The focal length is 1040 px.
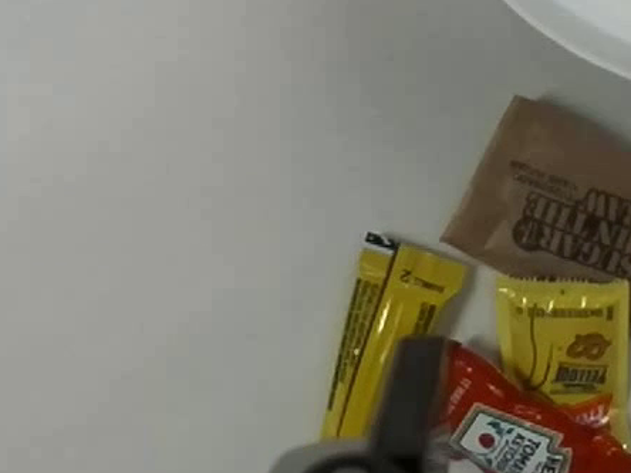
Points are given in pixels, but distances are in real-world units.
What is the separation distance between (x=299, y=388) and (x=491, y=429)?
6.0 cm

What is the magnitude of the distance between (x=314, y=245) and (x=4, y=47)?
0.318ft

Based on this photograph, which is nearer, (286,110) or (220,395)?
(286,110)

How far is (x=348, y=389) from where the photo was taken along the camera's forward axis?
0.309 m

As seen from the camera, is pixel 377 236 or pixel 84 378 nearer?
pixel 377 236

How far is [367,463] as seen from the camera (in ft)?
0.387

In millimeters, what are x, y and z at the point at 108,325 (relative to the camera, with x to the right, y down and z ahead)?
(-59, 27, 328)

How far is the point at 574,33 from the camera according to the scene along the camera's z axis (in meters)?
0.214

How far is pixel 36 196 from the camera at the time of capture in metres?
0.317

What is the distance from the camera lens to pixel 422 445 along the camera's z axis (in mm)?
127

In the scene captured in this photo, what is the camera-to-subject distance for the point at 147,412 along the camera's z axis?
33.6cm

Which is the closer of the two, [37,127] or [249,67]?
[249,67]

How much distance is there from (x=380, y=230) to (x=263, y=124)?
43 millimetres

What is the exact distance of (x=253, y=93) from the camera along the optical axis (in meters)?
0.292

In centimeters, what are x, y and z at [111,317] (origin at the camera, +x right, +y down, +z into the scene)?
(-5.8, 2.4, 32.7)

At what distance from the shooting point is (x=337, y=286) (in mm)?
307

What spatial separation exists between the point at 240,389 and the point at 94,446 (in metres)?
0.052

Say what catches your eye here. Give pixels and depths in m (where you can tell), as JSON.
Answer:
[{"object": "red ketchup packet", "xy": [545, 452], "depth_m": 0.299}, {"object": "yellow stick packet", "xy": [388, 333]}, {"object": "brown sugar packet", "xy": [587, 195], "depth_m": 0.277}, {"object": "yellow sauce package", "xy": [566, 333], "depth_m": 0.291}]
